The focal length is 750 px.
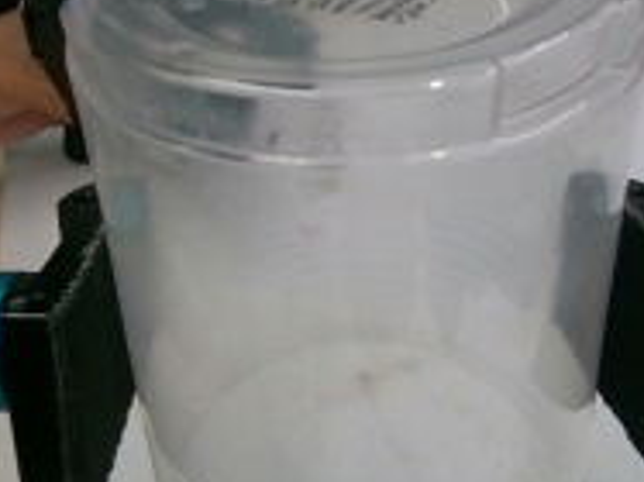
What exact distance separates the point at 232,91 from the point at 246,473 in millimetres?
46

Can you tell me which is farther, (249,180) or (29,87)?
(29,87)

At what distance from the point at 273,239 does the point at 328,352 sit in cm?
1.4

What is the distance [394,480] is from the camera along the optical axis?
84 millimetres

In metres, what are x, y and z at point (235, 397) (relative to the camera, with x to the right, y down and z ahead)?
(-0.009, 0.016, 0.080)

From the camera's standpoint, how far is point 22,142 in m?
0.430

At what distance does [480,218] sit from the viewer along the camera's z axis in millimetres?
68

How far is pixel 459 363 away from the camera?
77mm

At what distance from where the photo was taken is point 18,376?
75mm

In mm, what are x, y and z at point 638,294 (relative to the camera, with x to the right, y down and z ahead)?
(37, 6, 90)

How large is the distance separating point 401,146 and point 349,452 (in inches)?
1.41

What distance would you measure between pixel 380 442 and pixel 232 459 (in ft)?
0.056

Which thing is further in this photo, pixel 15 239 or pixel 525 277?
pixel 15 239

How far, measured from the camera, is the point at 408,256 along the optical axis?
2.71 inches

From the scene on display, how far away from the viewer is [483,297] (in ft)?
0.242

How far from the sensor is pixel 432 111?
0.200 feet

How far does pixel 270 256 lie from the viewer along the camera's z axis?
69 millimetres

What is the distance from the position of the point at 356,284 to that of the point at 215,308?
1.5 cm

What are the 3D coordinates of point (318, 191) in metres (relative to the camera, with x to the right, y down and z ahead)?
(0.000, -0.004, 0.064)

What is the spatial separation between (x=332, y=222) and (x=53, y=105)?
30.8 cm
